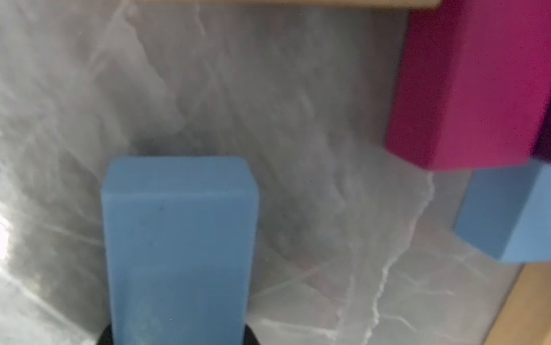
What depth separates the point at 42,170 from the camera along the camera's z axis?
0.218 ft

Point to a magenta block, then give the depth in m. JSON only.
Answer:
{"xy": [498, 9], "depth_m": 0.082}

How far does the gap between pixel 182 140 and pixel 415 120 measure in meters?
0.06

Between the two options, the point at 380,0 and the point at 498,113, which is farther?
the point at 498,113

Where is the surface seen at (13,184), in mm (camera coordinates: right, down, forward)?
(-57, 3, 65)

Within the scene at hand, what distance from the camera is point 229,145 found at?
0.08 metres

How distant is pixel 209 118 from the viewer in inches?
3.07

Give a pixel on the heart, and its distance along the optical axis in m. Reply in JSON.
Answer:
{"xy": [481, 74], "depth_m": 0.086}

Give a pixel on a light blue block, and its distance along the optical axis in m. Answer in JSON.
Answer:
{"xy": [178, 262], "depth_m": 0.067}

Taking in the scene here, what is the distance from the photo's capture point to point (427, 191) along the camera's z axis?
11.6 centimetres

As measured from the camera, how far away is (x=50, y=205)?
7.0 centimetres

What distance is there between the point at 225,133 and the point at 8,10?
0.166ft

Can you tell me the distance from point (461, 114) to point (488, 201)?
0.127 ft

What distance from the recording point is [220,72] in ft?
0.25

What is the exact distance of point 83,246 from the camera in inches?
3.02

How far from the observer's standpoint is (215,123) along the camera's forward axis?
79 millimetres

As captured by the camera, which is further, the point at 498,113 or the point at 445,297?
the point at 445,297

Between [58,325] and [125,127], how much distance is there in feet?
0.17

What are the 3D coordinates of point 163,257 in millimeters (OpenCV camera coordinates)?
(-22, 15, 65)

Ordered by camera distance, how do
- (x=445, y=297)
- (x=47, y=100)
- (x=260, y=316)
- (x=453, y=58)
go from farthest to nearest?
(x=445, y=297) → (x=260, y=316) → (x=453, y=58) → (x=47, y=100)
